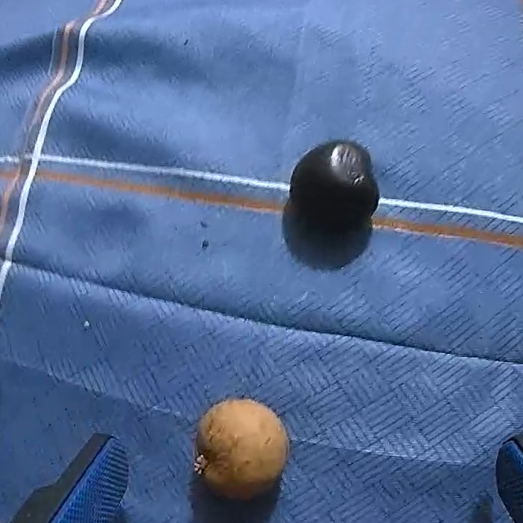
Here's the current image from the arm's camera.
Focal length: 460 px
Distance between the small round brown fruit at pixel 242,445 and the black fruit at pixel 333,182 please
Roughly 76 mm.
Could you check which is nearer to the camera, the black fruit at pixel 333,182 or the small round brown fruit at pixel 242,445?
the small round brown fruit
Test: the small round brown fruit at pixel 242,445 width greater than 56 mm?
no
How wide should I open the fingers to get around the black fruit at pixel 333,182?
26 mm wide.
